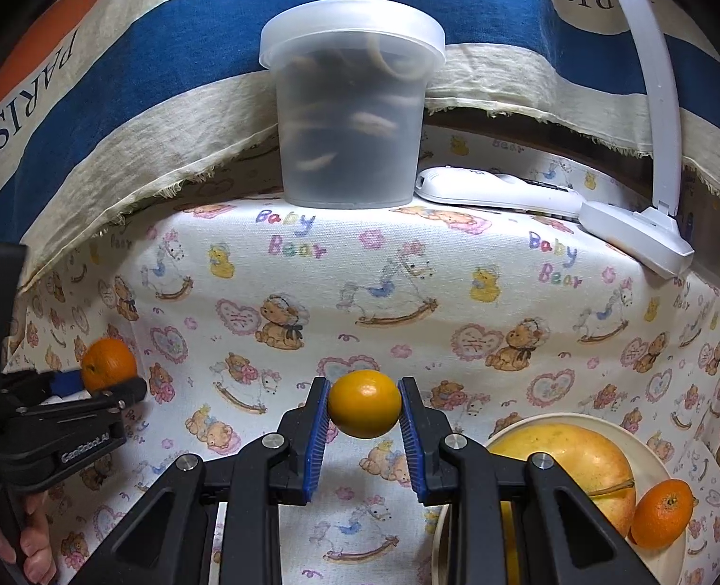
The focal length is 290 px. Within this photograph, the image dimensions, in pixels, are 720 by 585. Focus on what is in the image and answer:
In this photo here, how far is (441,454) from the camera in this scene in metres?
0.072

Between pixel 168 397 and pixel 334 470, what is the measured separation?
0.138 meters

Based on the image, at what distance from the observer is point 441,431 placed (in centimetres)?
8.1

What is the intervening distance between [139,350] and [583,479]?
0.923ft

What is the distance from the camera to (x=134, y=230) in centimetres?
13.8

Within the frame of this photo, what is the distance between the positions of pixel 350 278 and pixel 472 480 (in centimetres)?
9.7

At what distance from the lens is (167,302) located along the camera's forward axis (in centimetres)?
15.4

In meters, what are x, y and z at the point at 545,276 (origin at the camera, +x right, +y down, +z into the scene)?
(0.090, -0.009, 0.121)

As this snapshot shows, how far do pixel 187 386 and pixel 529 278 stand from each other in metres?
0.229

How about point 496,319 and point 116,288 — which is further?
point 116,288

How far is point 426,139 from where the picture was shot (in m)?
0.207

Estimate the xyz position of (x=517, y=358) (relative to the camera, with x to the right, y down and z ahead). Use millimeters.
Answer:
(88, 36, 143)

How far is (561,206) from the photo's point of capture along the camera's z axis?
0.157 meters

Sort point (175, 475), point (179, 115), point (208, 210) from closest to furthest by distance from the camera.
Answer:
1. point (175, 475)
2. point (179, 115)
3. point (208, 210)

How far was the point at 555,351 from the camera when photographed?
5.45 inches

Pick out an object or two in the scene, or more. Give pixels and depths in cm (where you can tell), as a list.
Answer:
- large yellow pomelo-like fruit (578,465): 7.5 cm
- lidded translucent tub (352,109): 11.5 cm
- small yellow-orange citrus fruit (364,403): 9.7 cm
- mandarin (664,513)
- cream plate (643,463)

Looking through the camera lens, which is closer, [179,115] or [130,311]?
[179,115]

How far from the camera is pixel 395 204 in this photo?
0.145 metres
